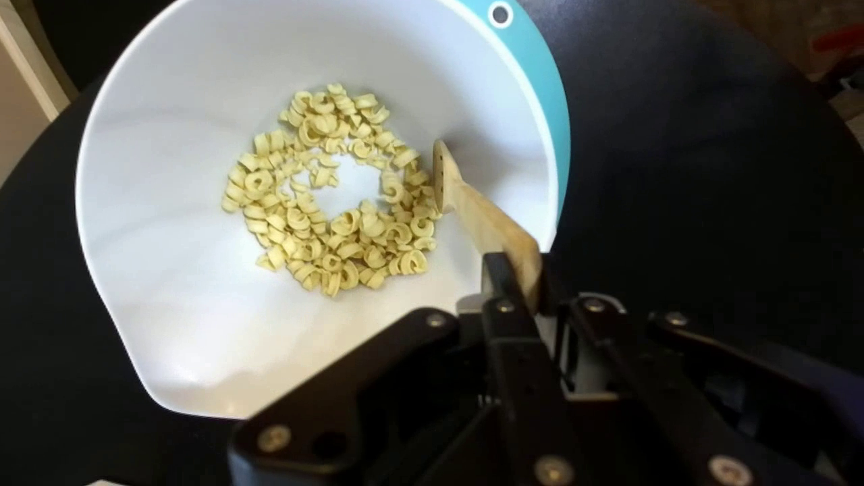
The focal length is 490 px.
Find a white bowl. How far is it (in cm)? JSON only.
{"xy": [229, 335], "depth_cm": 36.8}
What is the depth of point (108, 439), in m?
0.488
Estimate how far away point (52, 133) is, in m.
0.431
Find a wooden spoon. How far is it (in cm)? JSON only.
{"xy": [499, 235], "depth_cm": 17.4}
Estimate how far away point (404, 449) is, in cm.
11.2
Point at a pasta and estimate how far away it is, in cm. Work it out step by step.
Pixel: (340, 254)
Opposite edges: (279, 113), (383, 283)
Size in pixels = √((383 - 279)² + (283 - 113)²) = 199 px
Physical size ≈ 16.9 cm
Distance from the camera = focal length × physical size / size in pixels = 490 × 16.9 / 199 = 41.6 cm
